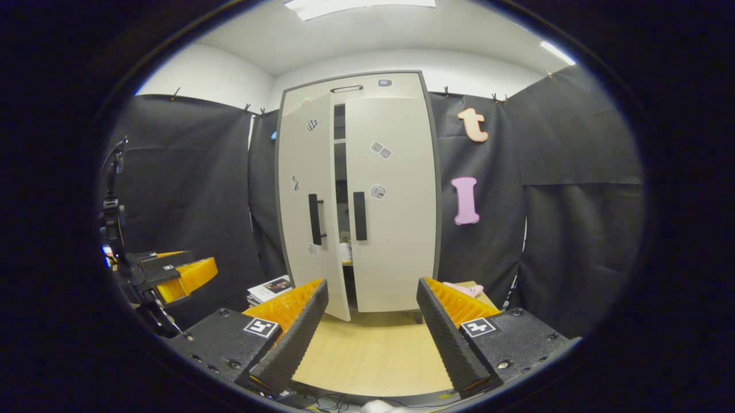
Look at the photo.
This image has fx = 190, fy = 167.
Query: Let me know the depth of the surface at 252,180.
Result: 43.5 in
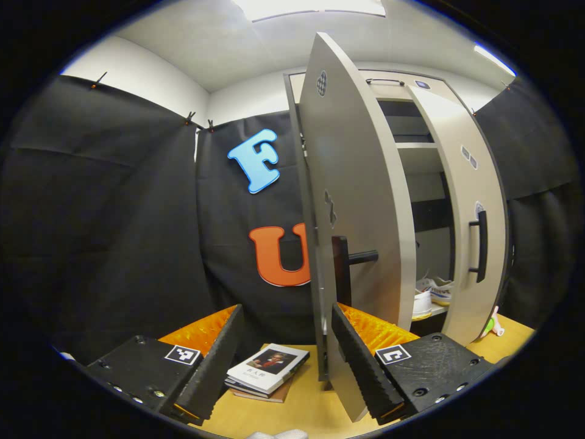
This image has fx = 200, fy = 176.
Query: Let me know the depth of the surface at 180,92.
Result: 42.9 in
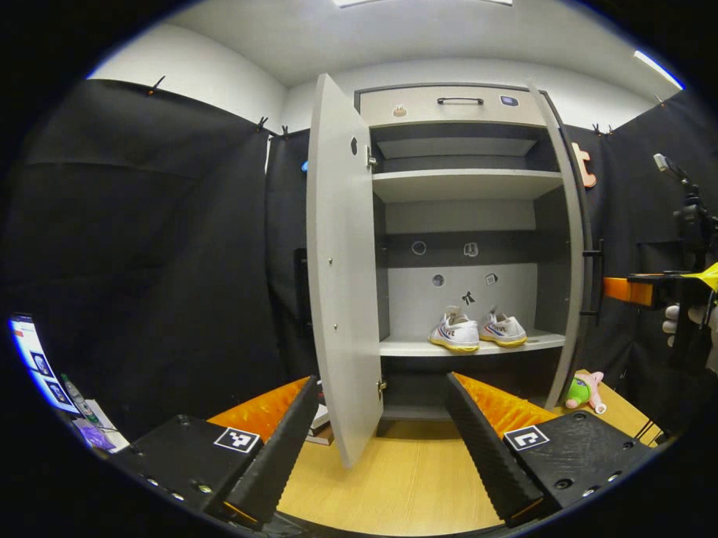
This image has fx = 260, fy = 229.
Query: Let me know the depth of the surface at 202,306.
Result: 33.3 in
